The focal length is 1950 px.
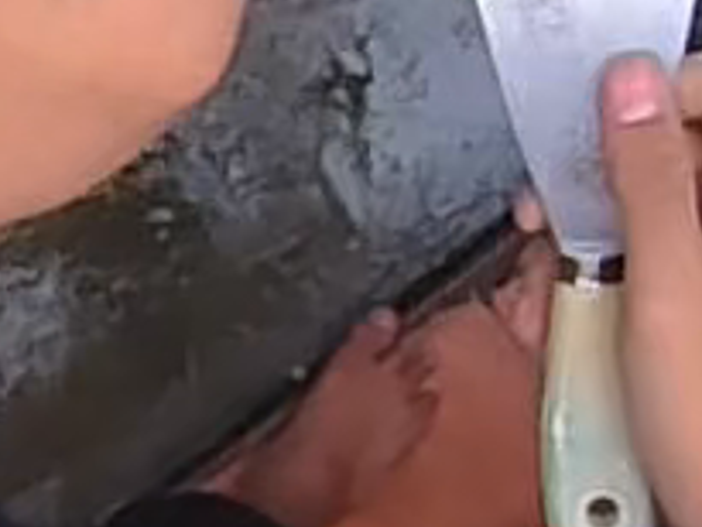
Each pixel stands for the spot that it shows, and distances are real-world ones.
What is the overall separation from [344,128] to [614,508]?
3.503 ft

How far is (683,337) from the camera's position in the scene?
485 millimetres

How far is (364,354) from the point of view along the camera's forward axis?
5.248 ft

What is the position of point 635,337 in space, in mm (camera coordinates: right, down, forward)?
(72, 19, 489)

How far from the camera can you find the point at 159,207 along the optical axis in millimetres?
1551

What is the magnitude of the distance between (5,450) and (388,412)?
0.310 m

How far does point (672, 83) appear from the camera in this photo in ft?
1.641

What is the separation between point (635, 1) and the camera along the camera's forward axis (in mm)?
495

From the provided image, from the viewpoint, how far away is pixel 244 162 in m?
1.566

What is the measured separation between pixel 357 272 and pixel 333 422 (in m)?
0.125

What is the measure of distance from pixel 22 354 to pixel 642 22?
1.116 meters

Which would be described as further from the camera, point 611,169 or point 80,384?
point 80,384

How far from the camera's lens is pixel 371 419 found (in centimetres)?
158.8

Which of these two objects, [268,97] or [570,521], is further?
[268,97]

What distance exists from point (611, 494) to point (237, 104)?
105.8cm

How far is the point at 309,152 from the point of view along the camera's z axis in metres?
1.575

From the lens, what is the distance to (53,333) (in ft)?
5.117

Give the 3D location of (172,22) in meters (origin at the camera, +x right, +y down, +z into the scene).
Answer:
(-0.027, -0.036, 0.294)

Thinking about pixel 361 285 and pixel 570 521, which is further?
pixel 361 285

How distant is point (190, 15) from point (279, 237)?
129.1 cm

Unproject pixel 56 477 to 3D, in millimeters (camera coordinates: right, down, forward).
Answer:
(-240, 175, 1596)
